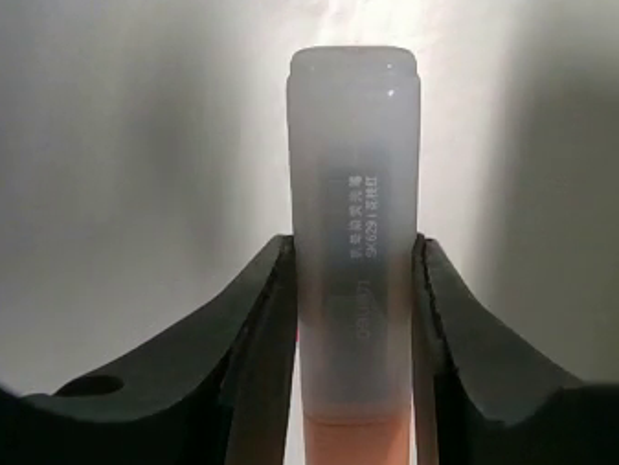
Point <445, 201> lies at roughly 28.0 cm from the camera.
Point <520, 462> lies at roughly 4.8 cm from the camera.
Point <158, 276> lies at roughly 27.5 cm from the camera.
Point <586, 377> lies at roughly 31.2 cm from the camera.
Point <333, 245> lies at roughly 13.8 cm from the camera.
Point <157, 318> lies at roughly 27.9 cm from the camera.
